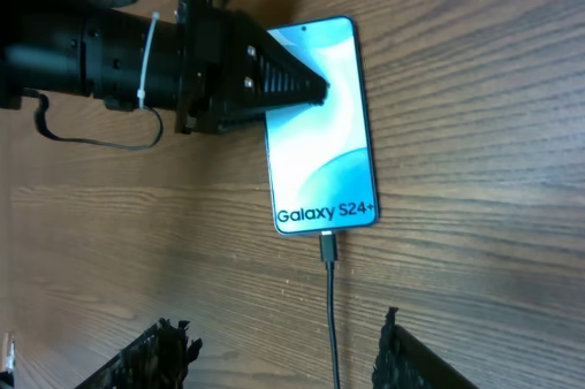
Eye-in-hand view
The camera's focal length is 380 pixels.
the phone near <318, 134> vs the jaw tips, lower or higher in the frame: higher
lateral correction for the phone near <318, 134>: right 2.3 centimeters
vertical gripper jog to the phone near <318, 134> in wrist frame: up 0.3 centimeters
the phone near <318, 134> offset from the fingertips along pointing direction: 20.8 centimeters
